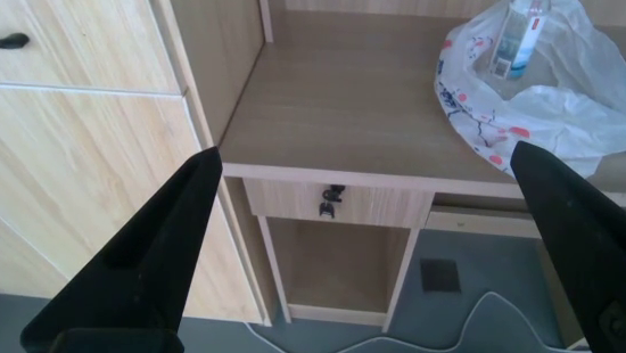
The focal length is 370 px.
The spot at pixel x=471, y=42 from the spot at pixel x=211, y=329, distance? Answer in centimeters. It's about 95.9 centimeters.
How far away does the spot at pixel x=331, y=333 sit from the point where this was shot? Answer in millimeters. Around 1040 millimeters.
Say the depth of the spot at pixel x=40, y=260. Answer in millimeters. Estimated at 915 millimeters.
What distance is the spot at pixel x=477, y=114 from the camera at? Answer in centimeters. The spot at pixel x=477, y=114 sits about 50.0 centimeters away.
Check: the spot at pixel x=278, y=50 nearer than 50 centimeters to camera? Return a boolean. false
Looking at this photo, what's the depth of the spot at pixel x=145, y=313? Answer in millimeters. Close to 82 millimeters.
